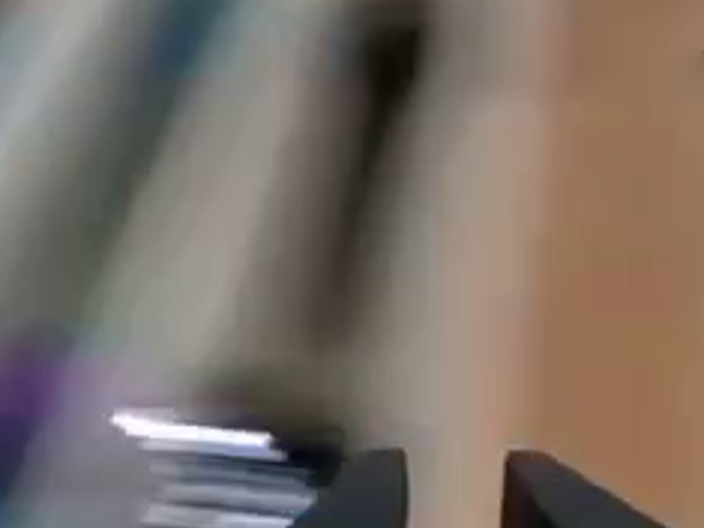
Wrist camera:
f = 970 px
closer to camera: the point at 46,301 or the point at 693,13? the point at 46,301
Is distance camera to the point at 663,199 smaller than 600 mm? yes
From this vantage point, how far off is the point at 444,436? roughly 223 mm
